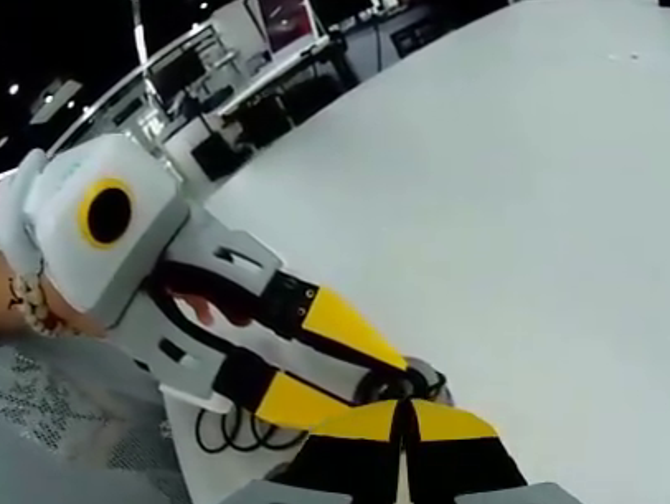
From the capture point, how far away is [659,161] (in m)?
0.151

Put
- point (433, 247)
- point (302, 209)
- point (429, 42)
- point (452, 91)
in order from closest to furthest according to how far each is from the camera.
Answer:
point (433, 247) → point (302, 209) → point (452, 91) → point (429, 42)

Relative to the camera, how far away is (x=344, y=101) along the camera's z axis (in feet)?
1.930

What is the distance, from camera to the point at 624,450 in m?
0.080

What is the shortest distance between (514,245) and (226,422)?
207 millimetres

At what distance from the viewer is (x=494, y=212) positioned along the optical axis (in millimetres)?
206

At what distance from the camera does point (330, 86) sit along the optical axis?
224.0cm

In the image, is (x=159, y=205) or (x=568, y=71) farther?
(x=568, y=71)

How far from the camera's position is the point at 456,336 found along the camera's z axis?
162mm

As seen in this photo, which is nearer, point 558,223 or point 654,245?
point 654,245

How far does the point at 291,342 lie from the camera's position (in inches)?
8.65

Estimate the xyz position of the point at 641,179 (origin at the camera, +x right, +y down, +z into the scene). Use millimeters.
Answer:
(189, -44, 153)

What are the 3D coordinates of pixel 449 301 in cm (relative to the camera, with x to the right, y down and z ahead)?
(6.1, 2.7, 17.9)

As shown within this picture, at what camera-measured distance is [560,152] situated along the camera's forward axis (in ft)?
0.692

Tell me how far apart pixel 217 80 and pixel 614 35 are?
481.1 centimetres

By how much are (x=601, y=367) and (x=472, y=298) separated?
0.078 meters

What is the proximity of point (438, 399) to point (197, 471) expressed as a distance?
164mm

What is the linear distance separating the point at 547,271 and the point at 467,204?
0.085m

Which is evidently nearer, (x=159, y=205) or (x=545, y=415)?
(x=545, y=415)

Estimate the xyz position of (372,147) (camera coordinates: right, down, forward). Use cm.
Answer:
(3.9, -11.4, 37.1)

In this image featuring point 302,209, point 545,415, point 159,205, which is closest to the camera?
point 545,415

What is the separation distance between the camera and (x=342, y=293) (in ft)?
0.750

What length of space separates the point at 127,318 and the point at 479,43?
0.666 m
